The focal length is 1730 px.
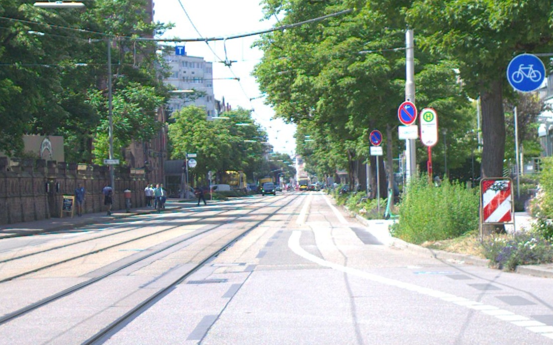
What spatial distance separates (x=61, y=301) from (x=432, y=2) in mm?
8146

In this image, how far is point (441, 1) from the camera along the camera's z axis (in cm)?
2759

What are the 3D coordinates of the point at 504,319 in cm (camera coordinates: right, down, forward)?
(235, 151, 1784)

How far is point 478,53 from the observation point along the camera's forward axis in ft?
91.3

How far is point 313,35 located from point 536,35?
45.6 meters

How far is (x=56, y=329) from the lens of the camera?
60.4 ft

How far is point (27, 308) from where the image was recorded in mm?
22182

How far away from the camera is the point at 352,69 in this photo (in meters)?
65.8

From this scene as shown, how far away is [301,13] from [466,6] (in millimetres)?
44356

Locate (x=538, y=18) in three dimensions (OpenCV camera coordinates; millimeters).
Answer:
(4001, -2337, 26524)

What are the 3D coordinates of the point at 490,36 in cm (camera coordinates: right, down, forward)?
(341, -215, 2761)

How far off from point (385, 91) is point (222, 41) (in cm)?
922

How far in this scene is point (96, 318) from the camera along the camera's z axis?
19764 mm

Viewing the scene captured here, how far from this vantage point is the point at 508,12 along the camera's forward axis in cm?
2720

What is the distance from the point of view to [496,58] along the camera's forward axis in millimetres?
27481

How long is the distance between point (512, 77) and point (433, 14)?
460 cm

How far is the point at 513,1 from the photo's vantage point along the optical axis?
26719 mm
